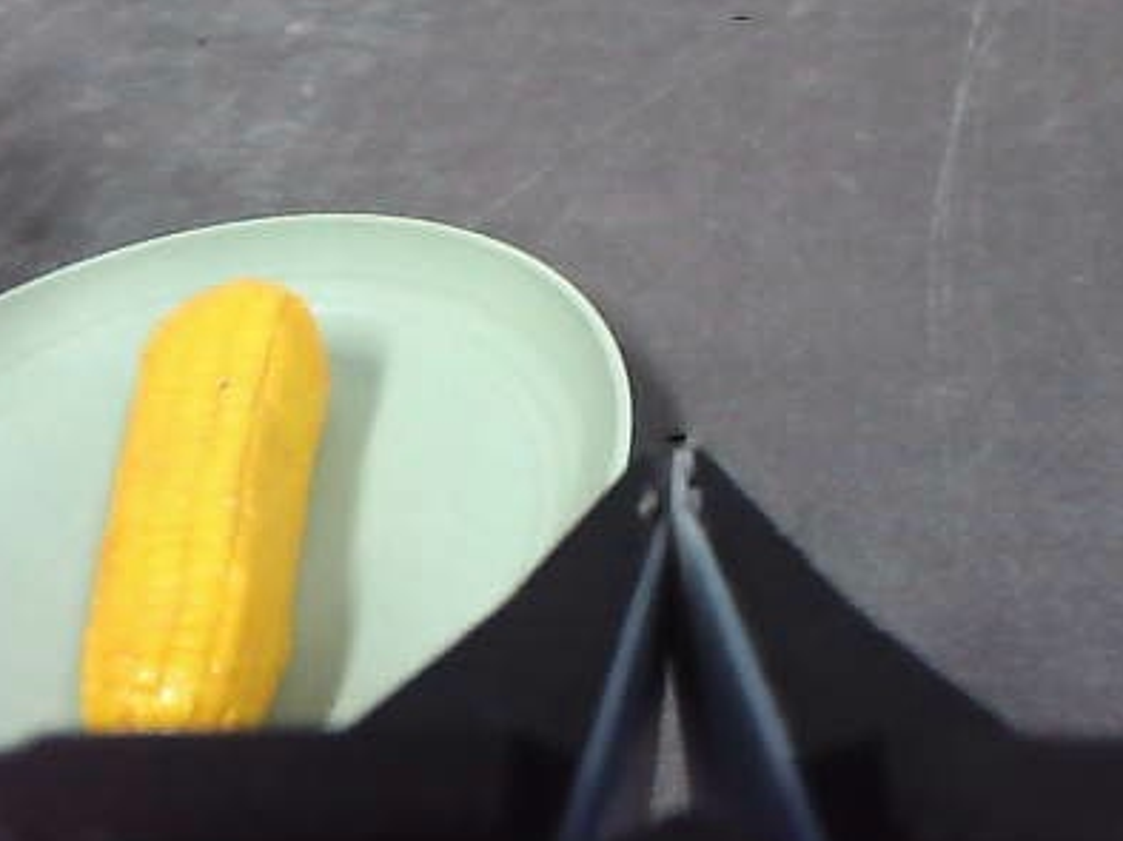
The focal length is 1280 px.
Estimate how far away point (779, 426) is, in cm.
31.4
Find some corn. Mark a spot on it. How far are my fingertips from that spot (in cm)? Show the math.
Where the fingertips would meet: at (671, 483), depth: about 13.4 cm
Corn: at (189, 631), depth: about 23.1 cm
Forward = object depth - fingertip depth = 23.1 - 13.4 = 9.7 cm
Right of the fingertips: about -8.6 cm
Down from the fingertips: about 4.5 cm
Total distance = sqrt(forward^2 + right^2 + down^2) = sqrt(9.7^2 + (-8.6)^2 + 4.5^2) = 13.7 cm
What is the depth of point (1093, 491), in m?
0.29
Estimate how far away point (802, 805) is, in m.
0.07
